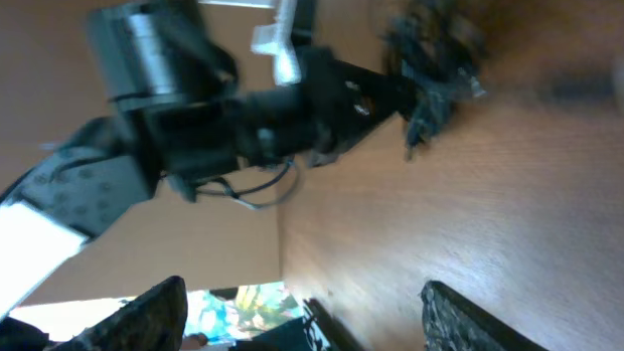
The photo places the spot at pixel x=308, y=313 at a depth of 60.0 cm.
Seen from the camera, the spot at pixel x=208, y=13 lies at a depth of 93.3 cm.
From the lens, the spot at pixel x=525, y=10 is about 18.6 cm away.
